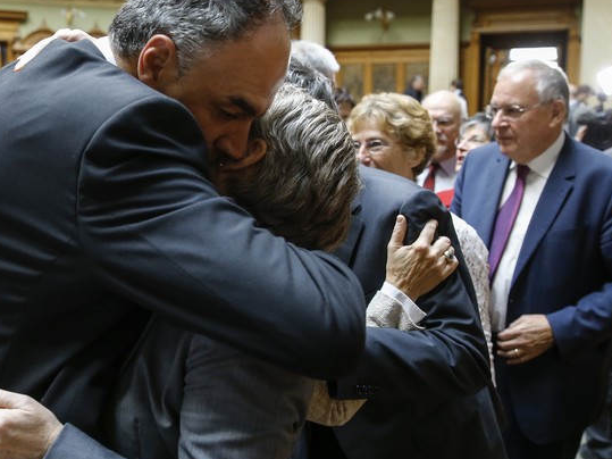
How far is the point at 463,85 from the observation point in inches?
580

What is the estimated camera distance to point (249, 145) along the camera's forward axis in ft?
3.52

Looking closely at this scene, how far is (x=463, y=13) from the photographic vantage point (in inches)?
575

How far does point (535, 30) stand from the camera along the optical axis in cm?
1425

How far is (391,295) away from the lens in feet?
4.66

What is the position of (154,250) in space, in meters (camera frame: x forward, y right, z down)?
(0.83, -0.16, 0.02)

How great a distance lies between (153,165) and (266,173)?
24cm

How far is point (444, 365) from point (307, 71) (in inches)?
25.8

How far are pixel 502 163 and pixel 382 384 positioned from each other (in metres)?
1.58

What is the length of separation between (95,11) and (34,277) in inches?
604

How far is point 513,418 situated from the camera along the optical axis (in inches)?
99.2

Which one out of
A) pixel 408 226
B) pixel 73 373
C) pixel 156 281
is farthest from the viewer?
pixel 408 226

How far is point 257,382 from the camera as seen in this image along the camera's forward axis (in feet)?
3.03

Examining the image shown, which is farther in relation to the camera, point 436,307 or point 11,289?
point 436,307

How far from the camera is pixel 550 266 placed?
250cm

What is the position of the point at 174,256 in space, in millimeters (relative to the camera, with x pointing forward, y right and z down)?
(823, -140, 28)

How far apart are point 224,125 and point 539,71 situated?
188 cm

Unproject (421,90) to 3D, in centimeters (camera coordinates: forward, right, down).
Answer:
(1391, 200, -242)

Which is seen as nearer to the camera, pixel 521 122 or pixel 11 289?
pixel 11 289

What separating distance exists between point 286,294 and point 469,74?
567 inches

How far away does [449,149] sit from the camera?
350 cm

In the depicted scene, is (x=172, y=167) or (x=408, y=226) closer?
(x=172, y=167)

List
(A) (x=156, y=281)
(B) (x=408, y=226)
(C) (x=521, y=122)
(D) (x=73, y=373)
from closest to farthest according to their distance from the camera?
(A) (x=156, y=281) → (D) (x=73, y=373) → (B) (x=408, y=226) → (C) (x=521, y=122)
